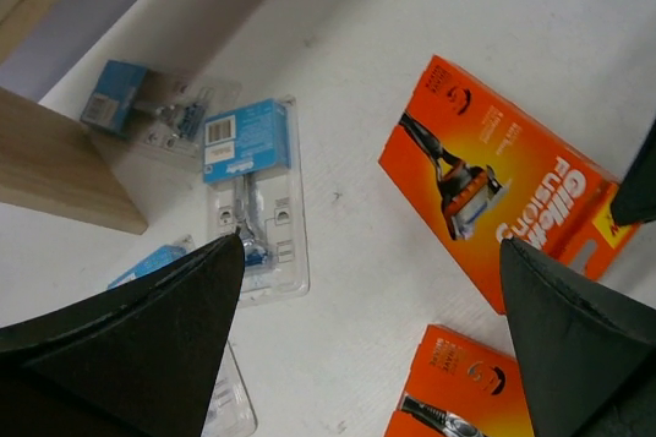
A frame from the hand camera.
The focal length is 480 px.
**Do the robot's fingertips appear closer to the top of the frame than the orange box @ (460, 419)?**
yes

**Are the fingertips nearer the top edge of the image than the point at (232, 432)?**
yes

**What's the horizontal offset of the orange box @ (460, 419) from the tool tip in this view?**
5.3 centimetres right

